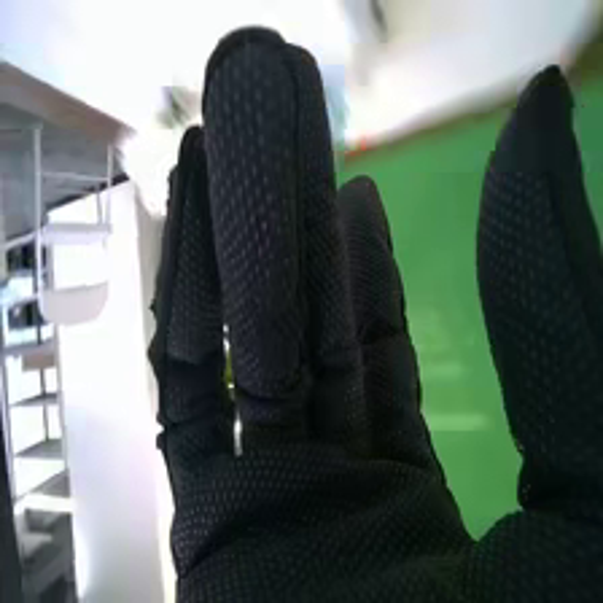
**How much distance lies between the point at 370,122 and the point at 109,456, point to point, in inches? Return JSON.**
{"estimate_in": 137.4}

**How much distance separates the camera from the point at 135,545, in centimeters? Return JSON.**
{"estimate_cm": 293.2}

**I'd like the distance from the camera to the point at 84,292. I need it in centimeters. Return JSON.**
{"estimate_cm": 249.9}

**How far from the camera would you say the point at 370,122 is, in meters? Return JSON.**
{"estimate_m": 0.269}

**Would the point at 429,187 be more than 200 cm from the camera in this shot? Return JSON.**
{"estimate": false}

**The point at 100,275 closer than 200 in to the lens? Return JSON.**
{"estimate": true}

